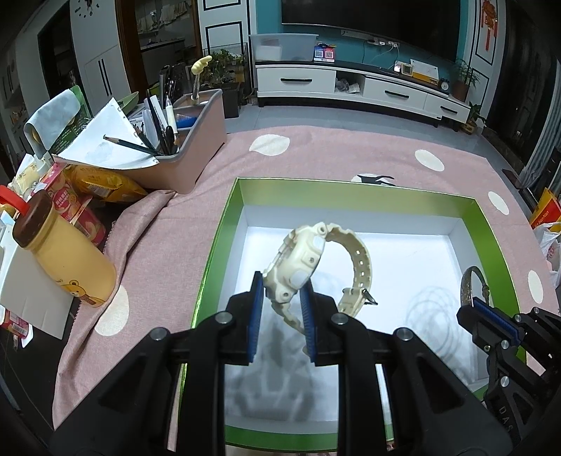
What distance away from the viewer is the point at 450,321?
0.159 meters

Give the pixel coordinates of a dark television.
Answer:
(368, 17)

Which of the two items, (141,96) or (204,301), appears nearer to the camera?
(204,301)

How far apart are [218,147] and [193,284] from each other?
9.93 inches

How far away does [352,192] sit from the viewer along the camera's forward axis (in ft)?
0.632

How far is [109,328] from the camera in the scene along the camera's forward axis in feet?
0.522

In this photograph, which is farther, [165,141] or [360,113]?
[360,113]

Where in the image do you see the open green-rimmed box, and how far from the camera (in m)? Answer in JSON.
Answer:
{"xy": [357, 196], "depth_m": 0.196}

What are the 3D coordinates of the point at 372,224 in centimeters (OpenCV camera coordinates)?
(10.1, 0.2, 22.4)

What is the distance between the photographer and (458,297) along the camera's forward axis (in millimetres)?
175

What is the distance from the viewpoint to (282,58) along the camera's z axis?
4.125 feet

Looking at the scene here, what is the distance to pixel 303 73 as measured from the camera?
1307mm

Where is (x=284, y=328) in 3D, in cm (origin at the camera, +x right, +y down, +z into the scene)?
(0.3, 9.3, 17.4)

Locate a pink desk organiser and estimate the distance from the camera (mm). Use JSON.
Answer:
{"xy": [189, 143], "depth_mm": 261}

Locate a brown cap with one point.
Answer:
(34,221)

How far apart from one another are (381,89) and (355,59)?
0.410 m

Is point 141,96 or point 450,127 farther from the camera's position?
point 141,96

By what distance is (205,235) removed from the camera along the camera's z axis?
0.794 feet

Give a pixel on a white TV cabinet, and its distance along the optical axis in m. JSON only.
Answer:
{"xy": [357, 91], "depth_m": 1.427}

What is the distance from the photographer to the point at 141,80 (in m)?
1.632

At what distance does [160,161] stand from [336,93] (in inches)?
63.77

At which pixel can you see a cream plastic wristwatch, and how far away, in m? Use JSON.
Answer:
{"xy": [298, 266], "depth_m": 0.096}
